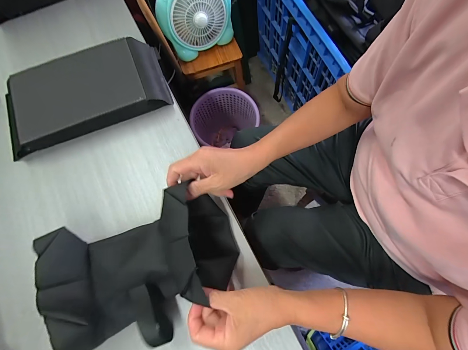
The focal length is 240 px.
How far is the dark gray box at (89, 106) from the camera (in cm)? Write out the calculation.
Edges: (8, 119), (159, 64)
Real size: about 30.4 cm
Size in pixels = sqrt((159 - 8)^2 + (119 - 64)^2) = 161 px
Depth = focal length * real size / size in pixels = 240 * 30.4 / 161 = 45.3 cm
